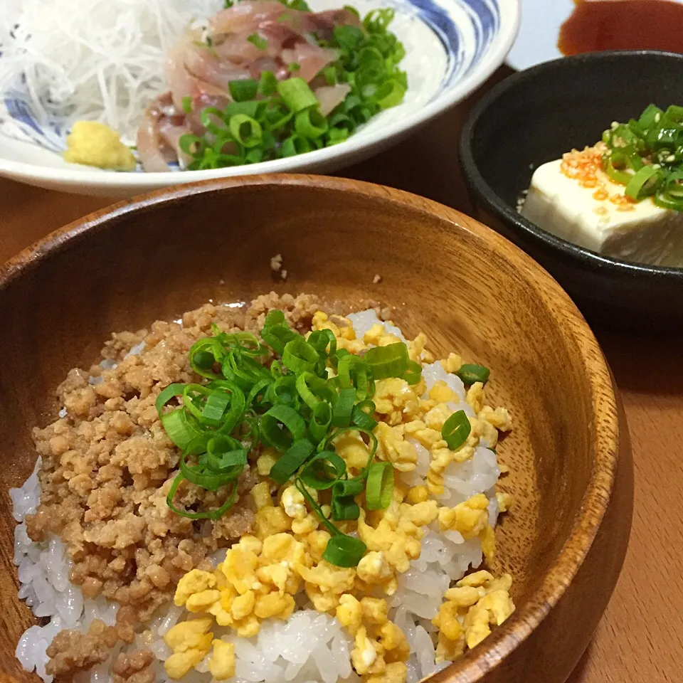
Question: Would you say the ground meat topping at x=137, y=461 is wider than 10 cm?
a. No
b. Yes
Answer: a

Question: Would you say the green onion garnish at x=280, y=416 is wider than 2.3 cm?
a. No
b. Yes
Answer: b

Question: Would you say the raw fish slice at x=153, y=138 is wider than 3 cm?
a. No
b. Yes
Answer: a

Question: The length of the scrambled egg at x=472, y=612 is what?
a. 7 cm
b. 2 cm
c. 12 cm
d. 4 cm
Answer: b

